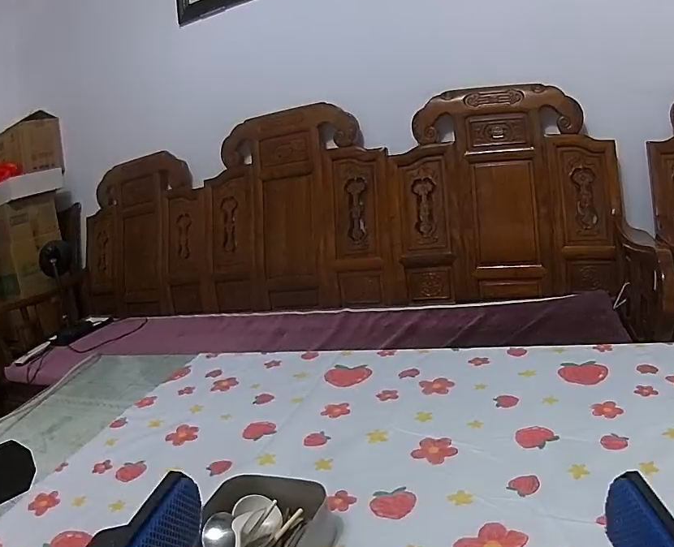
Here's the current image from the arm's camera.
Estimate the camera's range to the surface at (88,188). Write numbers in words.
Seven feet
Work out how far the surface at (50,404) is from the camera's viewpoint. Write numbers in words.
Three feet
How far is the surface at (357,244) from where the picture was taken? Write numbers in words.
Five feet
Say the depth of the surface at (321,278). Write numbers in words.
Five feet
